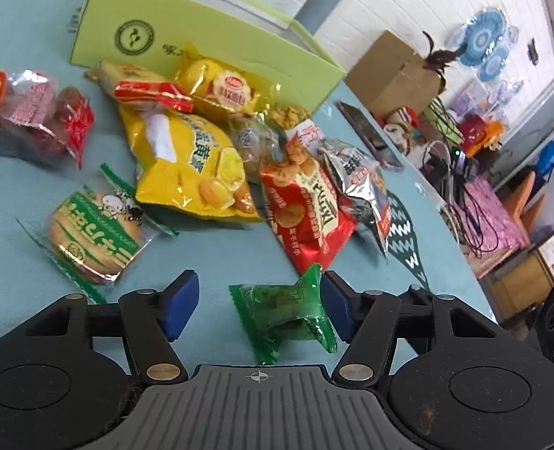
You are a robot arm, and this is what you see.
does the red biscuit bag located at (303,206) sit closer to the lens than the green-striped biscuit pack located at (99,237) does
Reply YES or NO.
NO
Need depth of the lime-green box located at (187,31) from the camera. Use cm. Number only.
24.3
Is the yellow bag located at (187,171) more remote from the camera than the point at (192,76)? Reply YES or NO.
NO
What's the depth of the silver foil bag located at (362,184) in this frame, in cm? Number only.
28.5
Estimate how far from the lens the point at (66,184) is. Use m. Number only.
0.168
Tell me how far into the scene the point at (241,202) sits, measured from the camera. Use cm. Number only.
21.8
